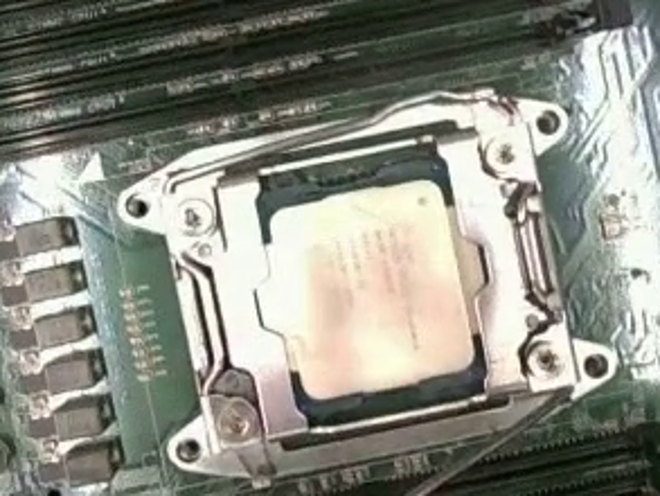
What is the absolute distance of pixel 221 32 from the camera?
0.648 feet

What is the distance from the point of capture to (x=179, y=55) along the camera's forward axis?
7.66 inches

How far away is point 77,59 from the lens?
0.196 metres

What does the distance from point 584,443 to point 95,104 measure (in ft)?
0.438

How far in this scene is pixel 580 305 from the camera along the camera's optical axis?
8.10 inches

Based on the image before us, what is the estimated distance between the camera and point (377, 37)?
0.199 meters

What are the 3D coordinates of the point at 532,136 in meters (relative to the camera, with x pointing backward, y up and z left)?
(-0.202, 0.025, -0.046)

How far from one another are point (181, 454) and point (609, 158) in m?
0.118

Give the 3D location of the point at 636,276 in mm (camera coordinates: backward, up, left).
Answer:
(-206, -6, -70)

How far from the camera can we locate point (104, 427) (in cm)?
19.7

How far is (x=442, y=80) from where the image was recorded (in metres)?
0.201

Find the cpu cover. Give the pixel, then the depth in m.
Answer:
(485, 188), 0.197 m

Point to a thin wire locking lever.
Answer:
(474, 456)

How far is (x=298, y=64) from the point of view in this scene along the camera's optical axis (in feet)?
0.652

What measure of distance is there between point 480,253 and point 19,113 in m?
0.107

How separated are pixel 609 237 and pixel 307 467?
0.282ft
